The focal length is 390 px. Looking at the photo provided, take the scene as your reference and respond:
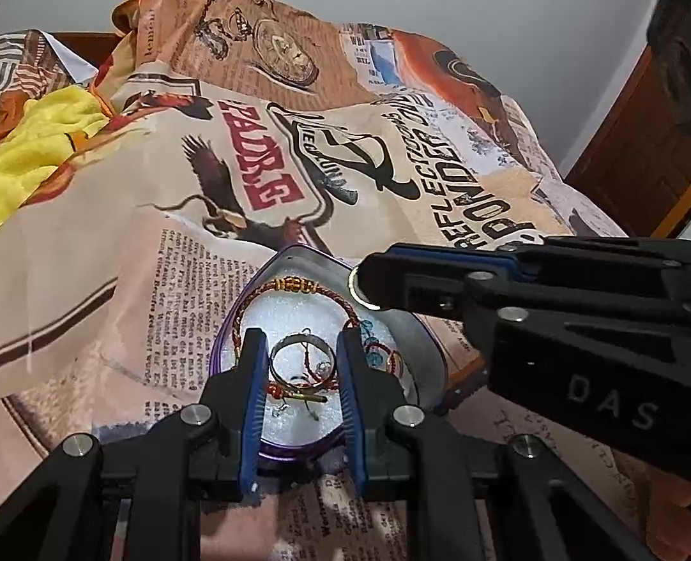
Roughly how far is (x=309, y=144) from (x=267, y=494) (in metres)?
0.256

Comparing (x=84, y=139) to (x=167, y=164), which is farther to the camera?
(x=84, y=139)

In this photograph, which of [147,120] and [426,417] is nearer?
[426,417]

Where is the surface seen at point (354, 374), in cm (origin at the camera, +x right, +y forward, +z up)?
(0.3, 10.2, -2.5)

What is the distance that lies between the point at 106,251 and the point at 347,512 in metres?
0.168

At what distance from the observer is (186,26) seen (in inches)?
15.62

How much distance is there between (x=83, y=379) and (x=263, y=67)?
1.565 feet

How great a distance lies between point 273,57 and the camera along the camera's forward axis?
1.621 feet

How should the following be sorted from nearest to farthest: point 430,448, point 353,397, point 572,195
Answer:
point 430,448, point 353,397, point 572,195

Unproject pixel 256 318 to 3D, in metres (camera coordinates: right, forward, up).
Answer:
(-0.038, 0.167, -0.017)

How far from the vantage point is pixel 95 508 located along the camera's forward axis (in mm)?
54

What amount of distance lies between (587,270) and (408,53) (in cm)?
76.4

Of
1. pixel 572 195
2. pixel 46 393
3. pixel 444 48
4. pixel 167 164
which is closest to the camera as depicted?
pixel 46 393

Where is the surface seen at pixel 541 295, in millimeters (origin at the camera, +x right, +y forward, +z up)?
(47, 85, -4)

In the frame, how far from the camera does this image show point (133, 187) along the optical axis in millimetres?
194

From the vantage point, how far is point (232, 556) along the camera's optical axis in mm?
113

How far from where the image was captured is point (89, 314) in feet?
0.507

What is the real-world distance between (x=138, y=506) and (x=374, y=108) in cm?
44.5

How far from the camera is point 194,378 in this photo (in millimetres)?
158

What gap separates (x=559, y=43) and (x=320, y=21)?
146.1 cm

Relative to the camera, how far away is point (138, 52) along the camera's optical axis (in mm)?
388

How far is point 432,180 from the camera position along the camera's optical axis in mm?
333
